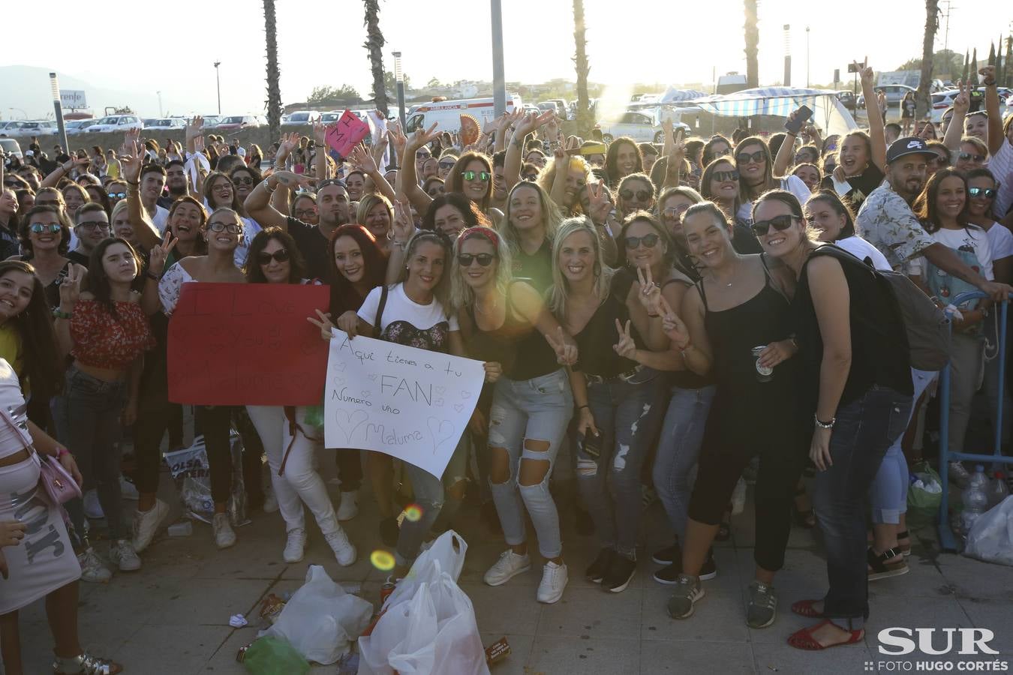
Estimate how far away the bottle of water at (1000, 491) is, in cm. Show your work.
Opposite edges: (994, 471), (994, 506)
Physical size ≈ 19.7 cm
Size in the image = 506 − 471 = 35 px
Focal length ≈ 790 px
Depth = focal length × physical size ÷ size in the image = 790 × 19.7 ÷ 35 = 444.7 cm
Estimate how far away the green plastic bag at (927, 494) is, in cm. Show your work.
Opposite edges: (924, 463), (924, 524)
Physical size ≈ 34.6 cm
Size in the image = 524 − 463 = 61 px
Depth = focal length × physical size ÷ size in the image = 790 × 34.6 ÷ 61 = 448.1 cm
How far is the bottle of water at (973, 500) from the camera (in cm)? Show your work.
Opposite edges: (979, 465), (963, 535)
Physical size ≈ 40.4 cm
Size in the image = √((979 − 963)² + (535 − 465)²) = 72 px
Depth = focal length × physical size ÷ size in the image = 790 × 40.4 ÷ 72 = 443.3 cm
